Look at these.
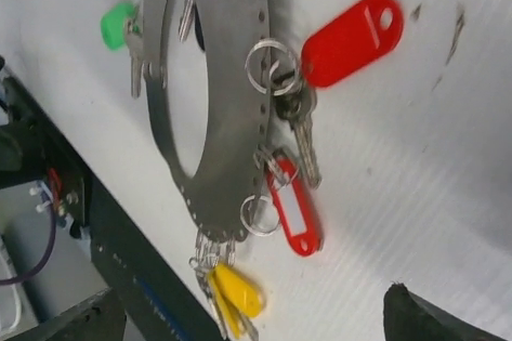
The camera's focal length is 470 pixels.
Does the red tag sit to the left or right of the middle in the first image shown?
Right.
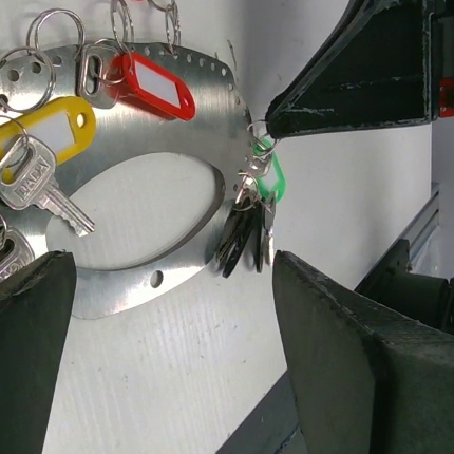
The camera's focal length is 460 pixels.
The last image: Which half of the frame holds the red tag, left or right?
Left.
